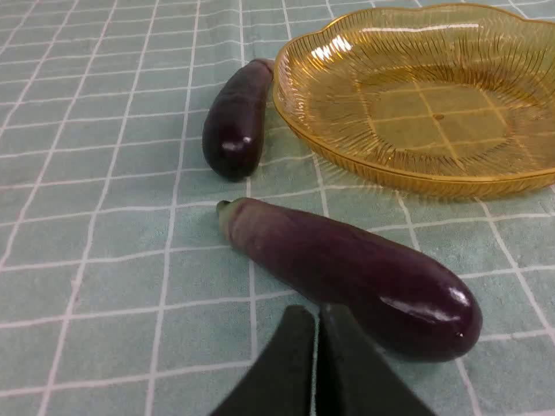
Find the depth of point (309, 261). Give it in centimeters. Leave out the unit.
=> 24.5
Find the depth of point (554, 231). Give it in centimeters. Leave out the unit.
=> 29.2
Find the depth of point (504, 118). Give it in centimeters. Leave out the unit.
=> 38.1
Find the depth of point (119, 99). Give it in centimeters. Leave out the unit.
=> 44.0
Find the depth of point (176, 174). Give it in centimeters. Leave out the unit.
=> 35.9
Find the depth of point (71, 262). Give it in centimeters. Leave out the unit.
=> 30.5
